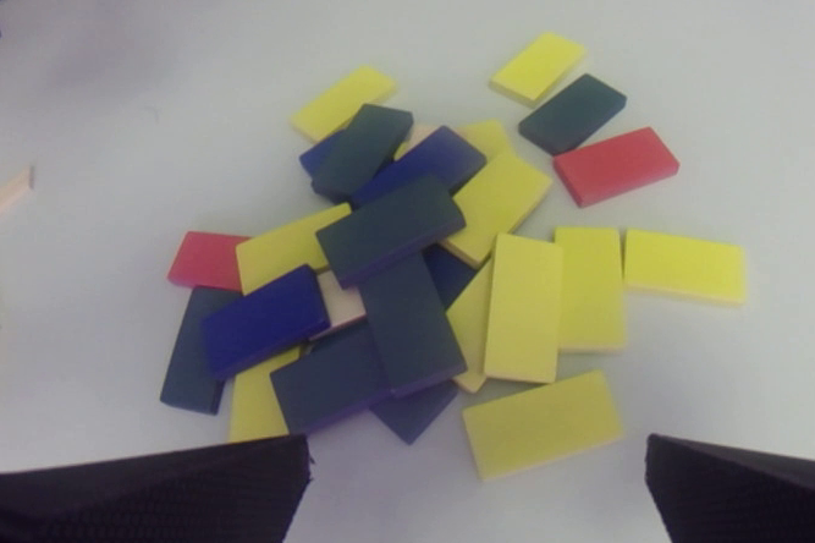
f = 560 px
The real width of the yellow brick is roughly two centimetres.
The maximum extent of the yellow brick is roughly four centimetres.
